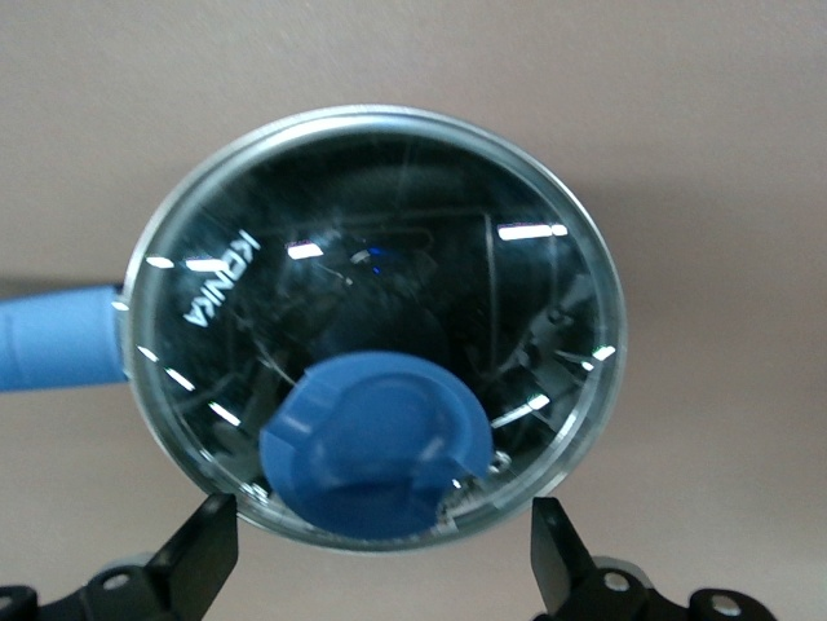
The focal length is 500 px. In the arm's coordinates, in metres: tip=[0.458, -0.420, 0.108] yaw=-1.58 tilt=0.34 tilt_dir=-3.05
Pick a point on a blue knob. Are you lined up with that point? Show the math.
Blue knob: pixel (375, 446)
Going straight down, the gripper lands at: (390, 337)
Offset right in the picture ≈ 0.000 m
Offset up in the picture ≈ 0.046 m (measured in the arm's xy plane; from this camera angle, the point appears below the landing spot)
Picture right, in the arm's axes = (cos(yaw), sin(yaw)) = (cos(-1.58), sin(-1.58)) = (-0.009, -1.000)
Picture up, in the arm's axes = (-sin(yaw), cos(yaw)) = (1.000, -0.009)
Move = offset right * picture right + offset up * picture up = 0.000 * (-0.009, -1.000) + 0.046 * (1.000, -0.009) = (0.046, 0.000) m
Goal = tip + move = (0.458, -0.420) + (0.046, 0.000) = (0.504, -0.420) m
Length of the move = sqrt(0.046^2 + 0.000^2) = 0.046 m
Lined up (within 0.02 m)? 0.046 >= 0.02, so no
